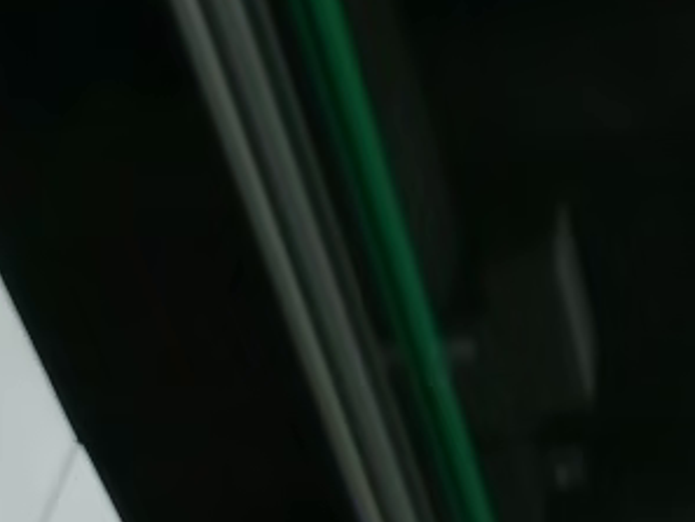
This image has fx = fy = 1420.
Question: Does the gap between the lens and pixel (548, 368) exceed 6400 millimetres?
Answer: no

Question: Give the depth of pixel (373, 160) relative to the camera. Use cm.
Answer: 263 centimetres

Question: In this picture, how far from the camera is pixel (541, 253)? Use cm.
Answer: 289 centimetres

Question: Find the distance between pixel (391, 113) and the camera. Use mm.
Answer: 2658 millimetres

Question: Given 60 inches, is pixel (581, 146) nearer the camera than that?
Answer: no

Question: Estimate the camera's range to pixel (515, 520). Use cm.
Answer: 325 centimetres

